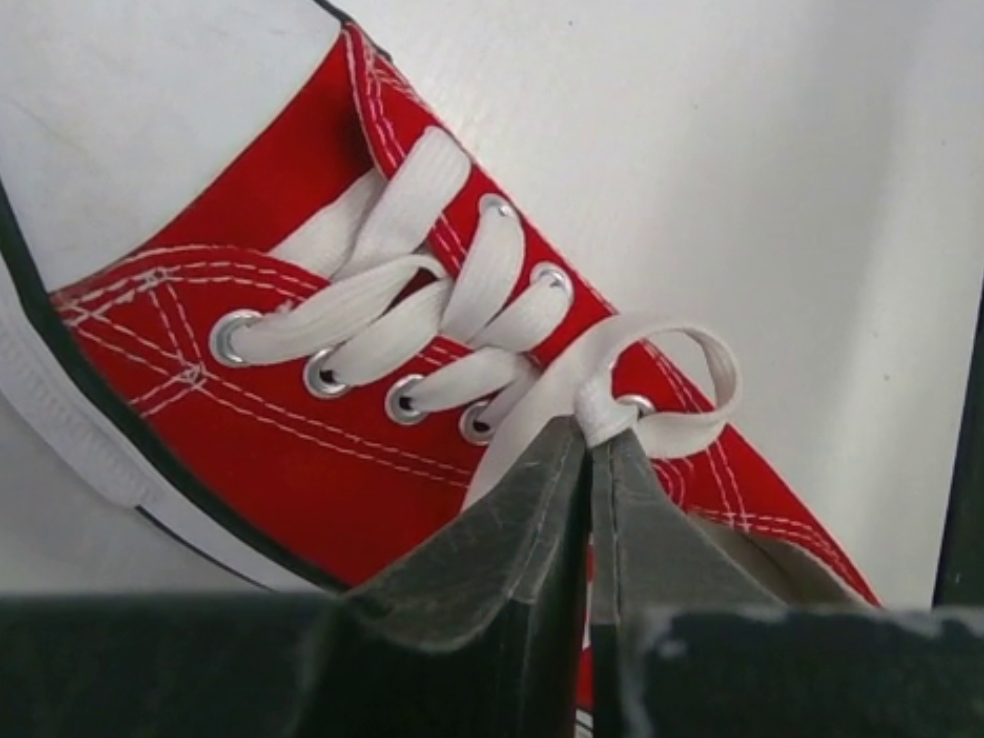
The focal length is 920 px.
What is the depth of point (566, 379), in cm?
17.3
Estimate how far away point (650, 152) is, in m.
0.270
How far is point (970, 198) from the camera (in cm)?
41.1
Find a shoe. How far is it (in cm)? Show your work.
Location: (276, 316)
Opposite edges: (158, 524), (474, 163)
Span in the image = √((474 − 158)² + (524 − 163)²) = 480 px
Actual span ≈ 8.2 cm
Depth = focal length × actual span ÷ span in the image = 920 × 8.2 ÷ 480 = 15.7 cm
